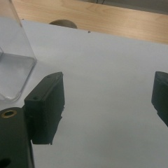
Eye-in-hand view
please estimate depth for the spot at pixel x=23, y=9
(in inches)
10.8 inches

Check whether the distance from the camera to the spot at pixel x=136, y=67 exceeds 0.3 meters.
nope

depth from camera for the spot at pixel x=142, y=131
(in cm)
13.7 centimeters

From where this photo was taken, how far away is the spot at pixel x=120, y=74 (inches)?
6.8 inches

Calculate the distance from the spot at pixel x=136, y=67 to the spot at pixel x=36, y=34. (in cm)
13.8 centimeters

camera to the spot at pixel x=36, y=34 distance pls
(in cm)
20.9 centimeters

